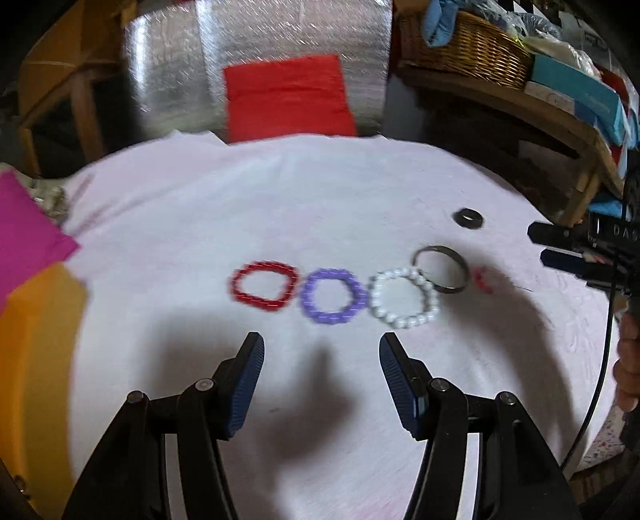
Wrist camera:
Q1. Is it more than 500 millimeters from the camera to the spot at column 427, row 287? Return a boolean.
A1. False

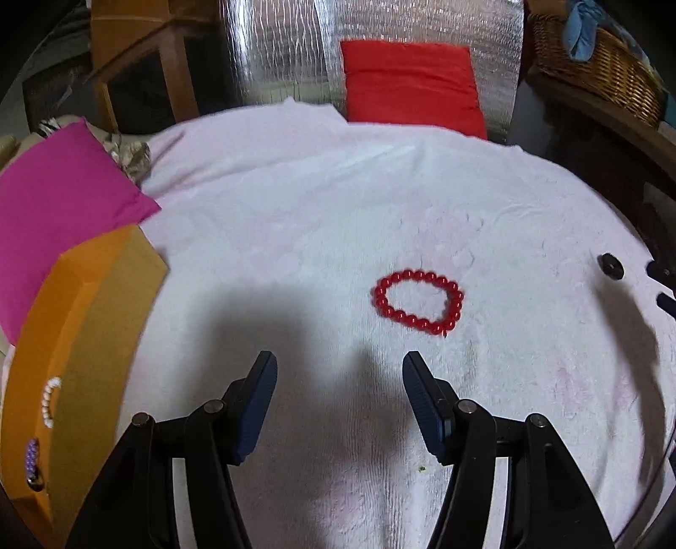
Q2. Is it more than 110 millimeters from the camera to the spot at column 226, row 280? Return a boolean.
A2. True

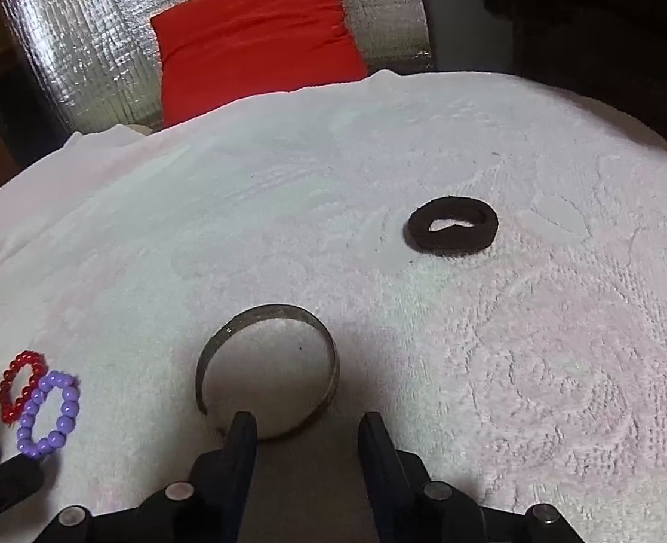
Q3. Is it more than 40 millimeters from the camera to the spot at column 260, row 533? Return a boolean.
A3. True

